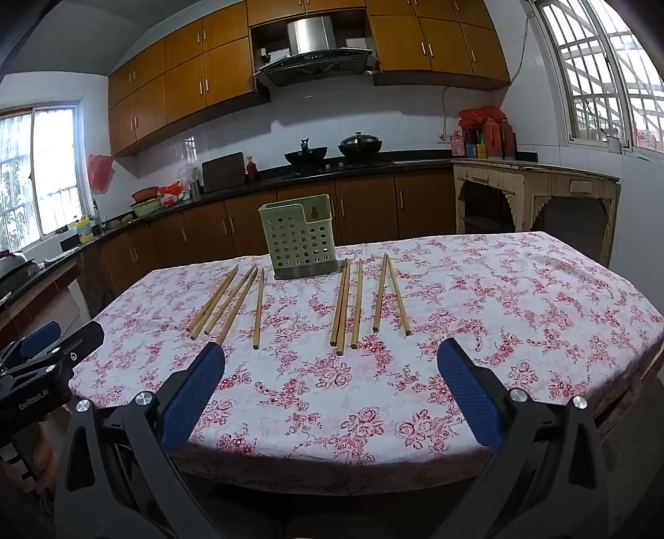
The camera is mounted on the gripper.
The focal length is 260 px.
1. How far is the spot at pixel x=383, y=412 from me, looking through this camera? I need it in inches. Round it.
Roughly 8 in.
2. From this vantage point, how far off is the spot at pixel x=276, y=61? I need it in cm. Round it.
129 cm.
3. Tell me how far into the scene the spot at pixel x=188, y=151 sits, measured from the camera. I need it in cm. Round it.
I'd estimate 198 cm.
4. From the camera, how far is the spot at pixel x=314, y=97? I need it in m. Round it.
Depth: 1.78 m.
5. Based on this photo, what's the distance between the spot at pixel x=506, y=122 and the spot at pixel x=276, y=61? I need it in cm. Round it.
About 181 cm, straight-line.
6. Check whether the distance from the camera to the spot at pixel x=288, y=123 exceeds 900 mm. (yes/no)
yes
